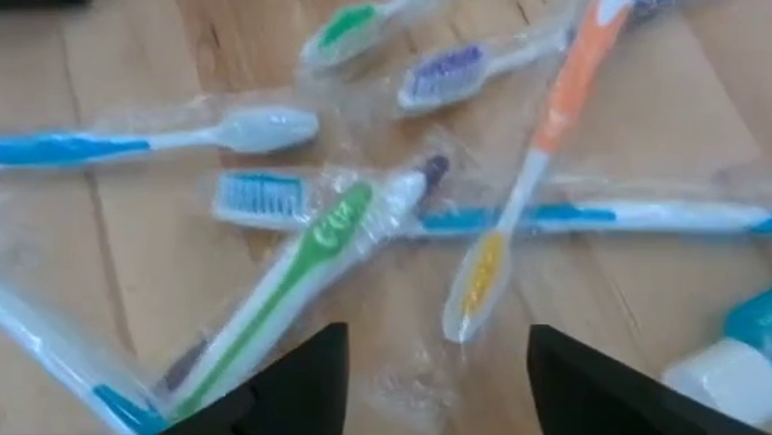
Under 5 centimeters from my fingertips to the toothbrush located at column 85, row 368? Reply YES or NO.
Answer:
NO
